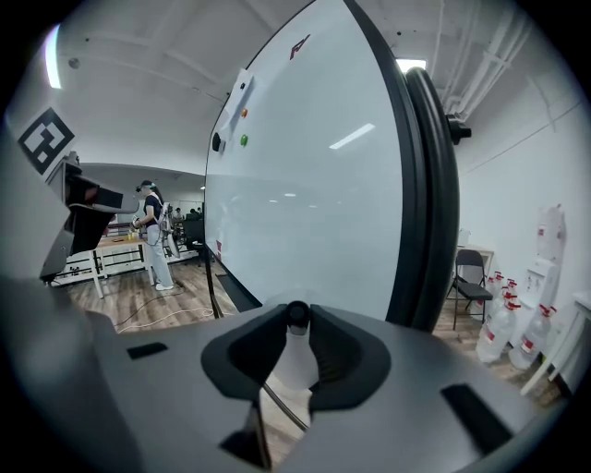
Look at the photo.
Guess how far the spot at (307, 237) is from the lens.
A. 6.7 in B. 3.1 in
A.
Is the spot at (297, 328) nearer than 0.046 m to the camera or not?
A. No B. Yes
A.
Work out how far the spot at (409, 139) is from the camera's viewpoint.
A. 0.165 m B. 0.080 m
B.
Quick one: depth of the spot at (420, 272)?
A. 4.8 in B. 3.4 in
B.
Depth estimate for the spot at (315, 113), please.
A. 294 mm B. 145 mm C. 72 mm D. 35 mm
B.
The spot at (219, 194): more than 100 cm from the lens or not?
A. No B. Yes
A.
